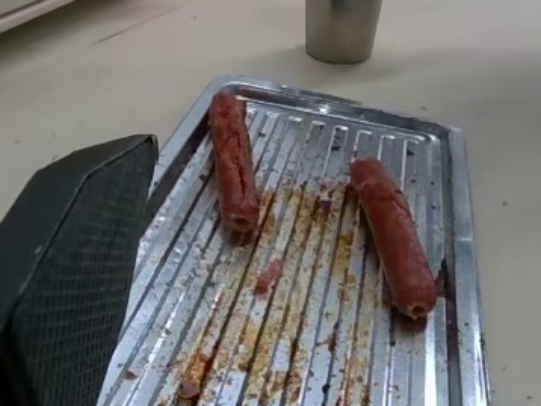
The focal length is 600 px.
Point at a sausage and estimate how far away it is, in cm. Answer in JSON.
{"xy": [410, 279], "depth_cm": 21.9}
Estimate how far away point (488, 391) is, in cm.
19.1
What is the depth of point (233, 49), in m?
0.428
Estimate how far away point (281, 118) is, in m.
0.335
